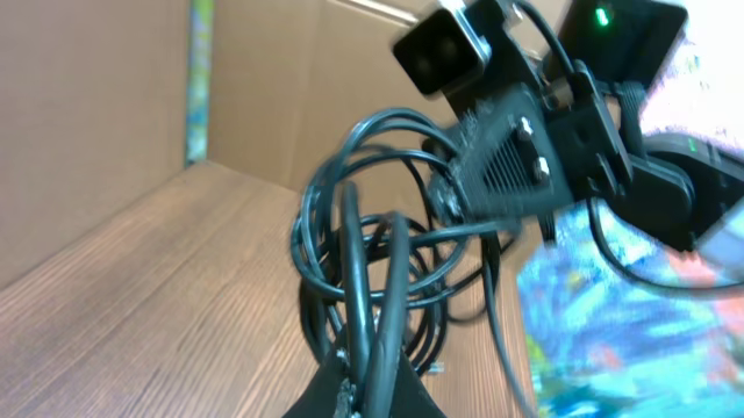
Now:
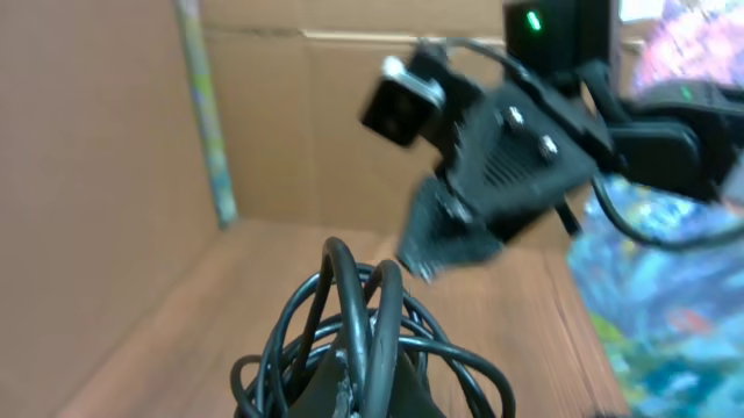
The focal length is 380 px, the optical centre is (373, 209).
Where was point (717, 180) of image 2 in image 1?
[697, 234]
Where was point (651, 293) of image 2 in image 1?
[581, 324]
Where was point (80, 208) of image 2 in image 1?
[35, 101]
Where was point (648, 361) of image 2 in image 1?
[560, 385]
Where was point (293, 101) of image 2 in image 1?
[294, 53]
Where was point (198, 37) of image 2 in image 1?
out of view
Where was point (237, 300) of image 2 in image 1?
[187, 241]
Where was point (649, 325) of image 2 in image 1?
[570, 353]
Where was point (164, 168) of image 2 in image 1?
[139, 85]
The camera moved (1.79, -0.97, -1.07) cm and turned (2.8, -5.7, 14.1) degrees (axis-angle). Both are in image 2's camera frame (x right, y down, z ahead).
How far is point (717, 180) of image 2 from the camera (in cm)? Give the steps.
Same point in image 1: (697, 234)
Lens distortion: small
With the camera's turn undone = (697, 234) rotated by (-2.8, 5.7, -14.1) degrees = (766, 163)
Parallax in x = 766 - 717 = 49 px
Pixels from centre = 766 - 373 = 393 px
Depth = (focal length · move right - pixels from centre · move ahead) / parallax = (380 · 1.79 - 393 · (-1.07)) / 49 = (680.2 - (-420.51)) / 49 = 1100.71 / 49 = 22.5 cm
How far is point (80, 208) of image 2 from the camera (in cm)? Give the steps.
Same point in image 1: (35, 101)
Lens distortion: small
With the camera's turn undone = (35, 101) rotated by (-2.8, 5.7, -14.1) degrees = (87, 202)
Parallax in x = 87 - 80 = 7 px, too small to triangulate
Depth ≈ 53.2 cm
